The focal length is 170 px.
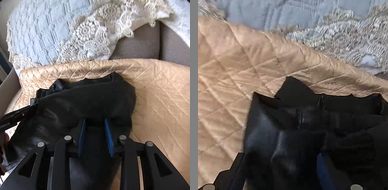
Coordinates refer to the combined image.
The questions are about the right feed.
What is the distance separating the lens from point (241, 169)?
0.093 meters

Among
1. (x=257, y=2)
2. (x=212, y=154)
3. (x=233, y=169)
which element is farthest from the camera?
(x=257, y=2)

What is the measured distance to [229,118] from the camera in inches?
5.79

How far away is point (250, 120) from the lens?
0.437 feet

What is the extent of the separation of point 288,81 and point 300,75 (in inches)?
0.74

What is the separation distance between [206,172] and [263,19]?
0.541 feet

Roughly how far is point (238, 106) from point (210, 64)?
5.3 centimetres

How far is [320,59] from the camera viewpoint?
0.656ft

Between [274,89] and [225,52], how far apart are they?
0.070m

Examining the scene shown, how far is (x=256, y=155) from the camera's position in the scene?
0.120 meters

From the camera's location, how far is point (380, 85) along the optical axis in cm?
25.3

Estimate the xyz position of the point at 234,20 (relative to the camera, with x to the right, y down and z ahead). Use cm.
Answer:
(-6.4, -8.7, 17.0)

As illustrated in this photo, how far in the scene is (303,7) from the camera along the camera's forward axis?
176 mm

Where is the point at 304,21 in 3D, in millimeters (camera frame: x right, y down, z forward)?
(15, -87, 184)

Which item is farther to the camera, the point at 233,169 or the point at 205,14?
the point at 205,14

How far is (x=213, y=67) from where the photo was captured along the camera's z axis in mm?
155

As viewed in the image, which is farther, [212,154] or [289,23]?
[289,23]

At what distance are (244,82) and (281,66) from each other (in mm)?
45

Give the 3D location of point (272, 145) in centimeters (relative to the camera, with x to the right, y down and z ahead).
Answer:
(-1.5, 3.6, 11.7)

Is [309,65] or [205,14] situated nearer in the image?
[205,14]

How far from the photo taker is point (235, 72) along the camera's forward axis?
16.8 centimetres

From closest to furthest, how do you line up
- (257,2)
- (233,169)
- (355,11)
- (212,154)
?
(233,169) → (212,154) → (257,2) → (355,11)

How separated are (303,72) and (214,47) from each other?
0.345 ft
